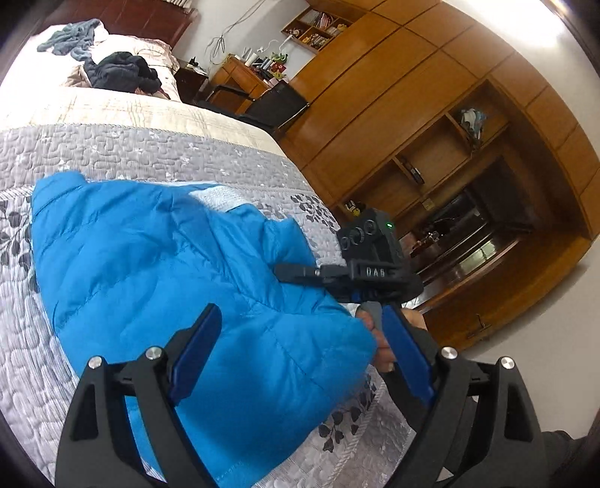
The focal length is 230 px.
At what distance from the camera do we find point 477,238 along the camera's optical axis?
2.72 m

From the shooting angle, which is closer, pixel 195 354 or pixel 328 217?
pixel 195 354

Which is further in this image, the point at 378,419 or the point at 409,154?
the point at 409,154

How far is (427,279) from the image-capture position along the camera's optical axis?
3.47 metres

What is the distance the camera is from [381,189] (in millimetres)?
1607

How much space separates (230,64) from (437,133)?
2327 mm

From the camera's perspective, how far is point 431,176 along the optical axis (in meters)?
1.40

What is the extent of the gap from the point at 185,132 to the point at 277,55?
2.84m

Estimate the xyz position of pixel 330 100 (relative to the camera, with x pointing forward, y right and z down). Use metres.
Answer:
(1.472, 0.220, -1.098)

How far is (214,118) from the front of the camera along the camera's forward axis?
54.1 cm

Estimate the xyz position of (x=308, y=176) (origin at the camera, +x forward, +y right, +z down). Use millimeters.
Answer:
(1678, 48, -529)

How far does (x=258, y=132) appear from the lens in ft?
2.29

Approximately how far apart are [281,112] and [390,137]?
882 mm

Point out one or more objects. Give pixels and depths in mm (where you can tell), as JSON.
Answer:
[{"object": "blue puffer jacket", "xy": [180, 270]}, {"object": "grey quilted bedspread", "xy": [124, 154], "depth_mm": 252}]

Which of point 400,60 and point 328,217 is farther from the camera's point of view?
point 400,60

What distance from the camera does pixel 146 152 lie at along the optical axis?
28.9 cm

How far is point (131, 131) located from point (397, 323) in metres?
0.46

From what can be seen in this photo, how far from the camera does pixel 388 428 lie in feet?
1.00
